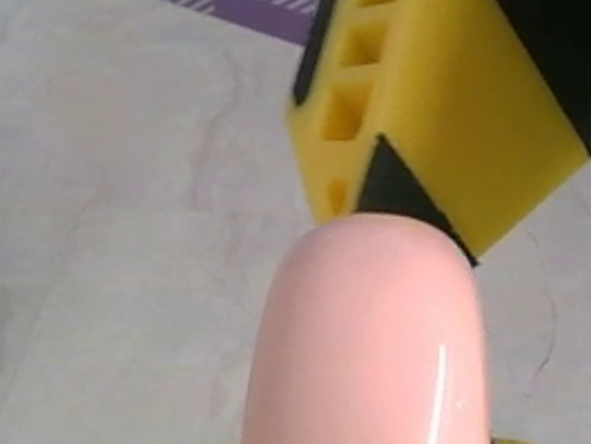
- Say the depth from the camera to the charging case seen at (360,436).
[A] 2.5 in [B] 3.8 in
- A
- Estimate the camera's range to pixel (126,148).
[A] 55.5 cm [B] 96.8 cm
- A
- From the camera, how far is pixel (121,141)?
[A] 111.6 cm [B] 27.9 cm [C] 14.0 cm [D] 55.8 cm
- D
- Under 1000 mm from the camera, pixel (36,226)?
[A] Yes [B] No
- A
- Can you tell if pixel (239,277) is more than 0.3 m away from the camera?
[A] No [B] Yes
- B
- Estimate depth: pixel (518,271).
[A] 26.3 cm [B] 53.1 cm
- B
